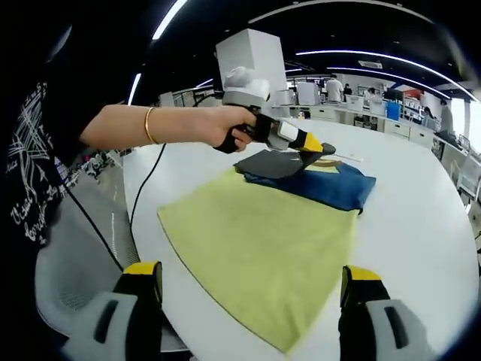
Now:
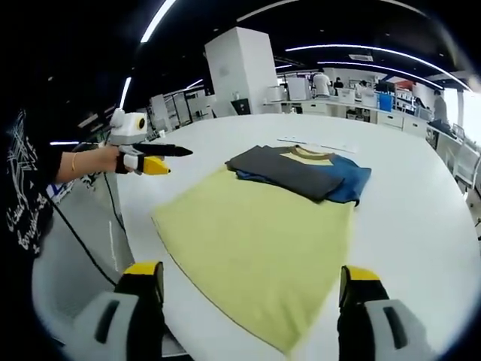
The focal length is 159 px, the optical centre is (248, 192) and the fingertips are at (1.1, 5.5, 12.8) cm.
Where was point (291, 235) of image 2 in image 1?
[295, 239]
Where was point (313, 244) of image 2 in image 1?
[317, 248]
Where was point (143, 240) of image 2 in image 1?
[149, 236]
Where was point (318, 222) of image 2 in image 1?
[322, 227]
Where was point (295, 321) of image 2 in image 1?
[296, 322]
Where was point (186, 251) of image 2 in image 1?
[191, 249]
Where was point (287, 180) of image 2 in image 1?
[294, 185]
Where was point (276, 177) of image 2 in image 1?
[284, 181]
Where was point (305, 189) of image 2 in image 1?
[311, 195]
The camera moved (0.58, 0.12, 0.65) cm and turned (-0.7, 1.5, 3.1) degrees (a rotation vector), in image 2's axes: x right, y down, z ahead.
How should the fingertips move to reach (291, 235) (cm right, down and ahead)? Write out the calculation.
Same point in image 1: (295, 239)
Lens distortion: small
With the camera's turn undone = (295, 239) rotated by (0.7, -1.5, -3.1) degrees = (293, 234)
Parallax in x = 293 - 291 = 2 px, too small to triangulate
Depth by eye: about 21.1 cm
Right of the camera: about 5.9 cm
Down from the camera: about 6.1 cm
Offset = (right, down, depth) - fingertips = (5.9, 6.1, 21.1) - (1.1, 5.5, 12.8) = (4.8, 0.6, 8.3) cm
Would closing now pinch that exact spot? no
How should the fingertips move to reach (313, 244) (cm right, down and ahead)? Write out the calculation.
Same point in image 1: (317, 248)
Lens distortion: too large to triangulate
Depth by eye: about 19.1 cm
Right of the camera: about 8.6 cm
Down from the camera: about 6.9 cm
Offset = (right, down, depth) - fingertips = (8.6, 6.9, 19.1) - (1.1, 5.5, 12.8) = (7.5, 1.4, 6.3) cm
Would closing now pinch that exact spot? no
